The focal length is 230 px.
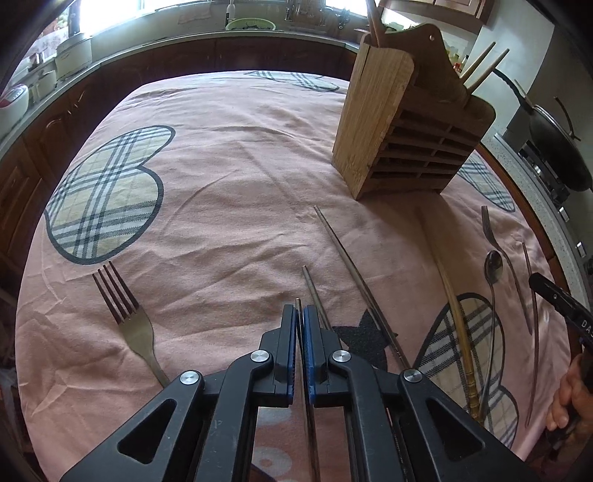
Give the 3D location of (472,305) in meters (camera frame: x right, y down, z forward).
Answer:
(0.178, 0.054, 0.185)

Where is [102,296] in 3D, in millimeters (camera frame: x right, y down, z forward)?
(-148, 33, 128)

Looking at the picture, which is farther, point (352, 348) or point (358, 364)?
point (352, 348)

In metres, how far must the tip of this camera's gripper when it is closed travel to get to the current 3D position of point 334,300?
0.042

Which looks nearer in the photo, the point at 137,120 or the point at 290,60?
the point at 137,120

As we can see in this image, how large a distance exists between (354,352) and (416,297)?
75mm

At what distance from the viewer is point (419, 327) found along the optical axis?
6.47 inches

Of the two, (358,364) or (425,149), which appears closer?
(358,364)

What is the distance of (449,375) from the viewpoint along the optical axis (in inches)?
5.71

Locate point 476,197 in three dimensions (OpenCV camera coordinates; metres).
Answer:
(0.291, -0.090, 0.293)

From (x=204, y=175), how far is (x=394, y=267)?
0.194 metres

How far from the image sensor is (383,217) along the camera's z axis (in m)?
0.218

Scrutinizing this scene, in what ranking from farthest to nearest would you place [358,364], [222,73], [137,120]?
[222,73], [137,120], [358,364]

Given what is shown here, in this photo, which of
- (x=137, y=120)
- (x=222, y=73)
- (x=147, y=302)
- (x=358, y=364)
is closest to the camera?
(x=358, y=364)

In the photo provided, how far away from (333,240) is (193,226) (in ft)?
0.378

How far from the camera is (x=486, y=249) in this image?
0.233 m

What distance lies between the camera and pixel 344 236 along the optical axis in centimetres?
19.6

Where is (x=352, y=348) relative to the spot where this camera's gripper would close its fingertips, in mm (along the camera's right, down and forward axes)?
(37, 31, 18)

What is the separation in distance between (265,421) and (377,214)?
7.89 inches

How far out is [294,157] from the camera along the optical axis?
240mm

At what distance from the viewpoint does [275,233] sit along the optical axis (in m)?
0.184

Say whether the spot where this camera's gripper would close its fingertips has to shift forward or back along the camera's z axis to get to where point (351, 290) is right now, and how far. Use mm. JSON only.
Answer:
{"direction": "forward", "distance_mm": 40}

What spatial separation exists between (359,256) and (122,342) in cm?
19.6

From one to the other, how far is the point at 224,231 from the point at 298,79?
443 mm

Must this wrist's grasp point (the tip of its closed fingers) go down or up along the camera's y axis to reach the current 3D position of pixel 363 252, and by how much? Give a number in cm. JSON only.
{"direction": "up", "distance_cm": 3.5}

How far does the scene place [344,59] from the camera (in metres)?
1.075

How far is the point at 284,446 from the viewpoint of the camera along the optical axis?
10.8cm
